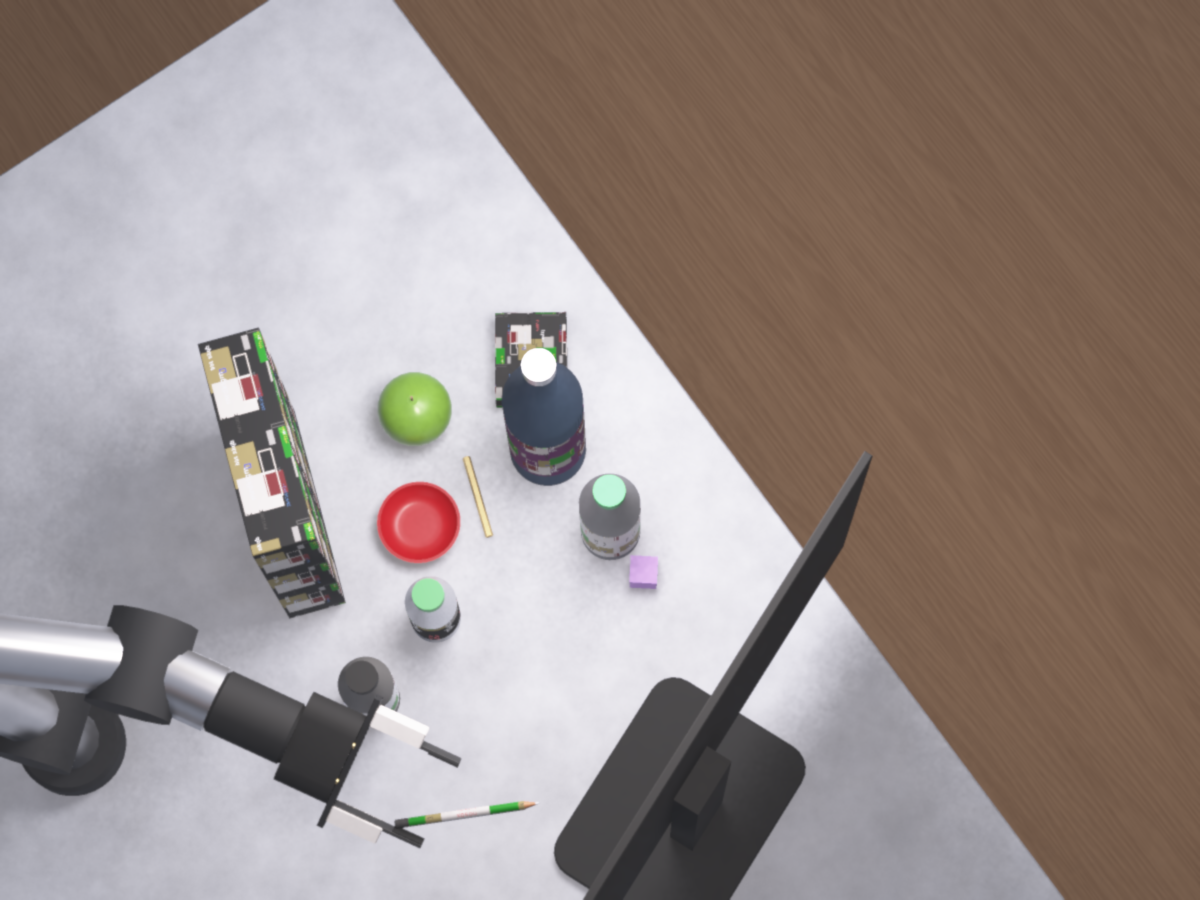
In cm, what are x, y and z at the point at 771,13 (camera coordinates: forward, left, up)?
(387.0, -22.7, 57.6)

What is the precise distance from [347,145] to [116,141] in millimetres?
236

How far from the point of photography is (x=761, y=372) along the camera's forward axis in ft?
12.297

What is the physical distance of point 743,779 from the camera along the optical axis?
280.7cm

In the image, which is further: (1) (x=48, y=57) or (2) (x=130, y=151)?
(1) (x=48, y=57)

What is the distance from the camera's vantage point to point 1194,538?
3688 mm

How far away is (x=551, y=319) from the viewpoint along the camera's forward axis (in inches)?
114.31

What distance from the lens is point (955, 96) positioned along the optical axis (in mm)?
3838

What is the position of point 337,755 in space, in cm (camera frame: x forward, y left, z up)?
(247.4, 22.2, -25.8)

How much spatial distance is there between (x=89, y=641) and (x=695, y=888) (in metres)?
0.666

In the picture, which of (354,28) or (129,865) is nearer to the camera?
(129,865)

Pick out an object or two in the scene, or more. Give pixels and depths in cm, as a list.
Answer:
- bottle [610, 516]: 273.7 cm

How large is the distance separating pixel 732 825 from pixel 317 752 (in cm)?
49.7

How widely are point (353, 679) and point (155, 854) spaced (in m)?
0.279

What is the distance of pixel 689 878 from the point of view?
2.784m

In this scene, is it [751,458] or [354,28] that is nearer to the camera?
[354,28]

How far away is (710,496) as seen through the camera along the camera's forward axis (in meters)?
2.887

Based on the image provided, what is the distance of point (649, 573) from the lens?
284.1cm
